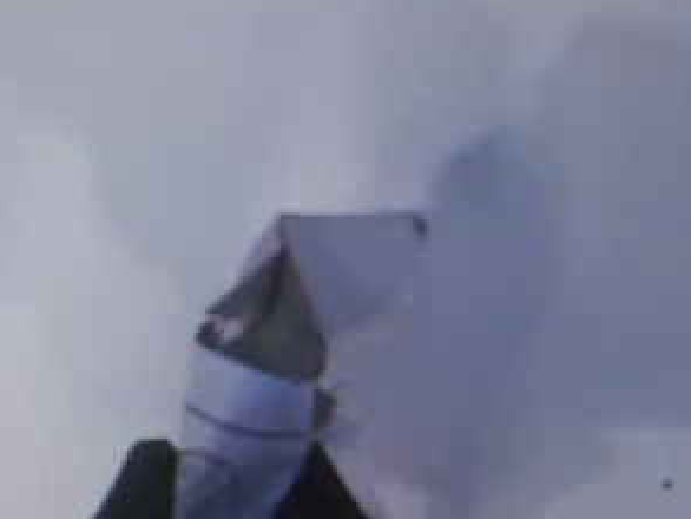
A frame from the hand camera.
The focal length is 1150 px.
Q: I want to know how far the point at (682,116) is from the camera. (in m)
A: About 0.123 m
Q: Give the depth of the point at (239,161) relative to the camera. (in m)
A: About 0.136 m
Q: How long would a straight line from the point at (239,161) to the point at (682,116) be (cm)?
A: About 4.9 cm
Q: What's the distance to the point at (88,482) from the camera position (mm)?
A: About 165 mm
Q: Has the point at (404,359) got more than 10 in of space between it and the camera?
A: Nope
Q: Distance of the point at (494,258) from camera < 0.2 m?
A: Yep
